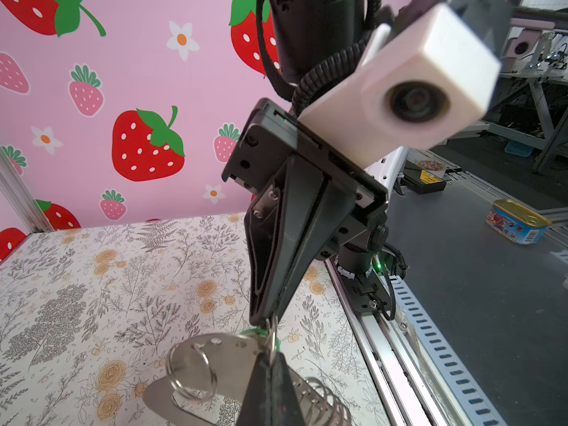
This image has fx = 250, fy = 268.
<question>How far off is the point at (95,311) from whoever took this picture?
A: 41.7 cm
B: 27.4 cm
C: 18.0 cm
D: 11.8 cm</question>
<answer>A</answer>
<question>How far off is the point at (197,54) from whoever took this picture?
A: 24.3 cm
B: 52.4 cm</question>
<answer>B</answer>
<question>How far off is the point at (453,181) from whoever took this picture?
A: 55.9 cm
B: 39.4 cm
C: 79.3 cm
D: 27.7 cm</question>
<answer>C</answer>
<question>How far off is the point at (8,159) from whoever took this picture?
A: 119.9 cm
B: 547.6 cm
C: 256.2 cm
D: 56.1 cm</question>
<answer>D</answer>
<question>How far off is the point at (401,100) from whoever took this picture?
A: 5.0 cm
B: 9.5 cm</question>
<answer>B</answer>
